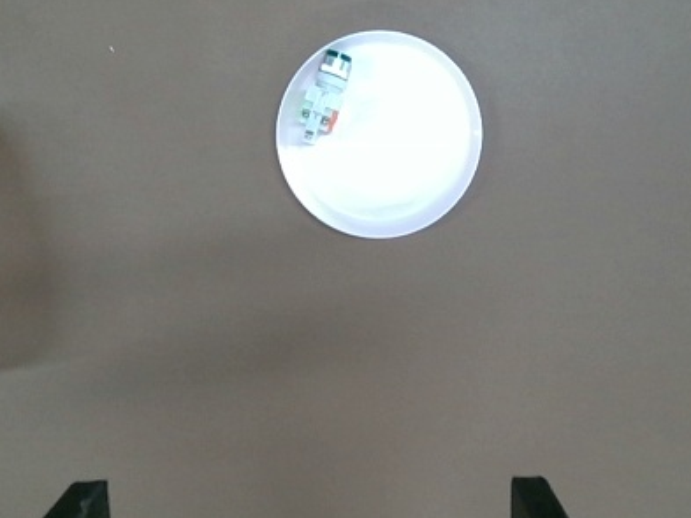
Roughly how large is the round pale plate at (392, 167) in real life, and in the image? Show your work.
True span ≈ 18.5 cm
Edges: (378, 30), (378, 237)
Span in pixels = 237 - 30 = 207 px
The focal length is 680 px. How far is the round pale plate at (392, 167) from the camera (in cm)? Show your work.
Depth = focal length · true span / span in pixels = 680 · 18.5 / 207 = 60.8 cm
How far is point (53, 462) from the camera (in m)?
0.69
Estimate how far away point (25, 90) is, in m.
0.63
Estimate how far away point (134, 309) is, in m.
0.66
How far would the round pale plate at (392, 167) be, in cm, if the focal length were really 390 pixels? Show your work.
Depth = focal length · true span / span in pixels = 390 · 18.5 / 207 = 34.9 cm
